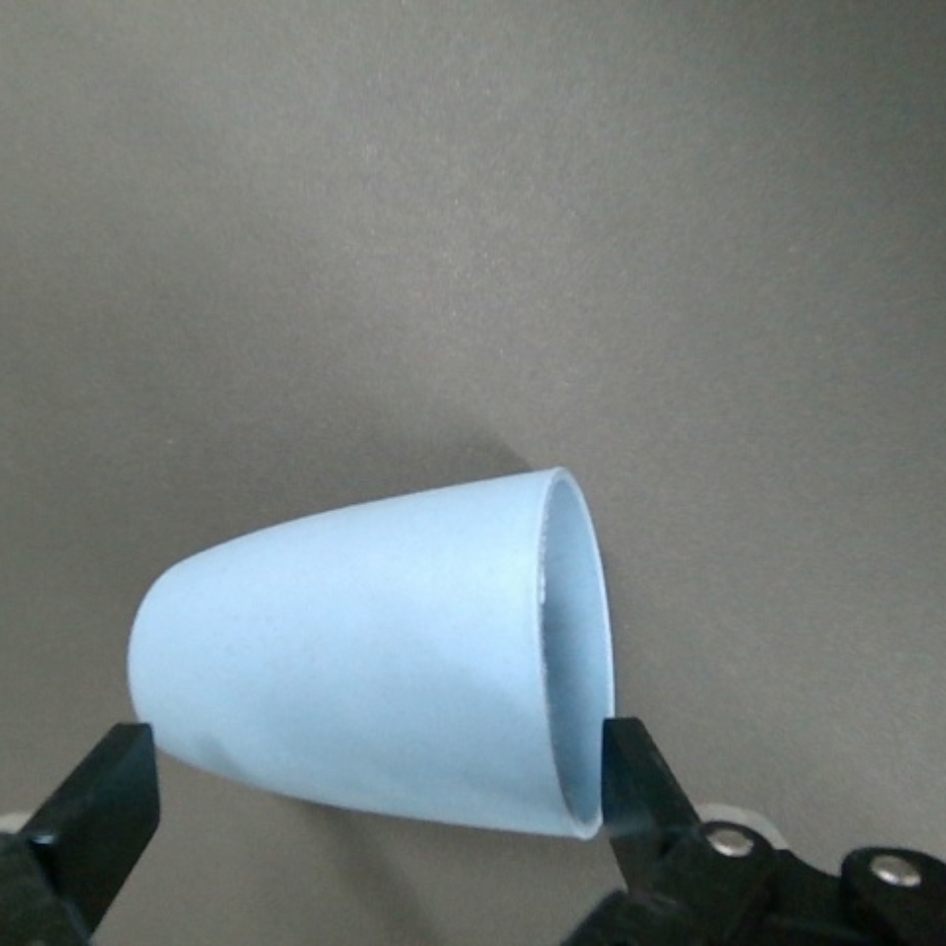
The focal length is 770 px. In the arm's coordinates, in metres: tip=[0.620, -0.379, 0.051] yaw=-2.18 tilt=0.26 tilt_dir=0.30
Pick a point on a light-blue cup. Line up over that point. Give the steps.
Light-blue cup: pixel (365, 661)
Going straight down, the gripper lands at: (381, 770)
Gap right in the image: about 0.001 m
Gap up in the image: about 0.026 m
Image right, in the arm's axes = (cos(yaw), sin(yaw)) = (cos(-2.18), sin(-2.18)) = (-0.572, -0.820)
Image up, in the arm's axes = (-sin(yaw), cos(yaw)) = (0.820, -0.572)
Move = gap right * image right + gap up * image up = 0.001 * (-0.572, -0.820) + 0.026 * (0.820, -0.572) = (0.021, -0.016) m
New position = tip + move = (0.620, -0.379) + (0.021, -0.016) = (0.641, -0.395) m
Distance to move = sqrt(0.021^2 + (-0.016)^2) = 0.026 m
Lined up before moving (within 0.02 m)? 0.026 >= 0.02, so no
